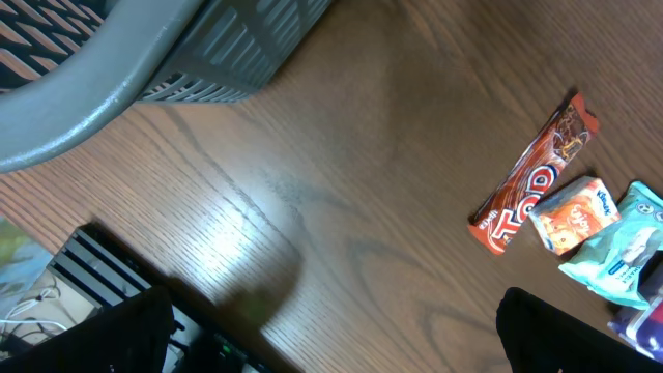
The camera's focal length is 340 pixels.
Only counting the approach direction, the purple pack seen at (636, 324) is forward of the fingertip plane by 17.3cm.
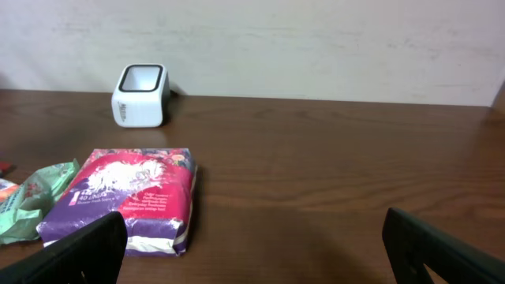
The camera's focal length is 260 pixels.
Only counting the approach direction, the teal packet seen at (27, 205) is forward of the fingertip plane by 13.1cm.
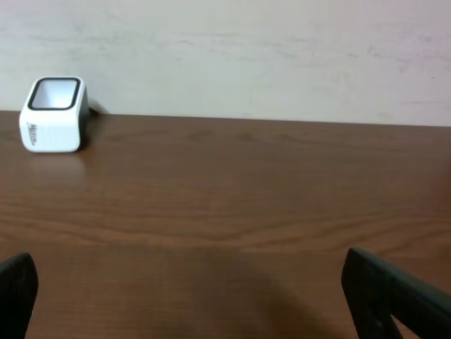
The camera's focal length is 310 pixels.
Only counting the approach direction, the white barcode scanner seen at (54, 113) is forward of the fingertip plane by 37.0cm.
